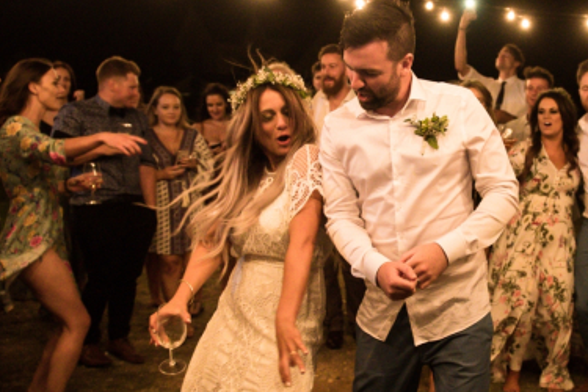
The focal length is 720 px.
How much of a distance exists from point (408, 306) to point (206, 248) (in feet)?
2.99

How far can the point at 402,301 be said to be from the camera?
2430 mm

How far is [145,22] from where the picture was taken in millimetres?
14896

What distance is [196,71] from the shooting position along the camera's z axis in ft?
49.1

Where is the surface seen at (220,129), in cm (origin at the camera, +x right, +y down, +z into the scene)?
(-73, -66, 750)

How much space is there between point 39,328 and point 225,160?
12.8ft

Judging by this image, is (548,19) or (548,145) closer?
(548,145)

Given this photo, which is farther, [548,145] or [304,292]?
[548,145]

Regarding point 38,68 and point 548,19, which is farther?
point 548,19

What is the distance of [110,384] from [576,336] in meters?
3.32

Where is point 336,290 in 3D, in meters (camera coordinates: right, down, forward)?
(0.33, 0.74, 5.60)

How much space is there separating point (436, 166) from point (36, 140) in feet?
7.87

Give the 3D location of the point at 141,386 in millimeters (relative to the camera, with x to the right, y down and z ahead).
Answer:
(-1003, 1267, 4834)

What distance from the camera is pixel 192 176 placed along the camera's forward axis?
6.35m

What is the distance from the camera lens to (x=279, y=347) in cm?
251

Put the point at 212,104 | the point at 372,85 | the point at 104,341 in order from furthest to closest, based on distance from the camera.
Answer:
the point at 212,104 > the point at 104,341 > the point at 372,85

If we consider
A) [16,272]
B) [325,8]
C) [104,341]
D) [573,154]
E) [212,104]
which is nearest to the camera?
[16,272]

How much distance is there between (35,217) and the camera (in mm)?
4104

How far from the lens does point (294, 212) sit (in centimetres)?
267

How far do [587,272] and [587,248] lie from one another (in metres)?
0.15

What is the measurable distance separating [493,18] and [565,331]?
318 inches

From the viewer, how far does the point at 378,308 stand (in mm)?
2482

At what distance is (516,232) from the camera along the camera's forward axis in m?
4.73
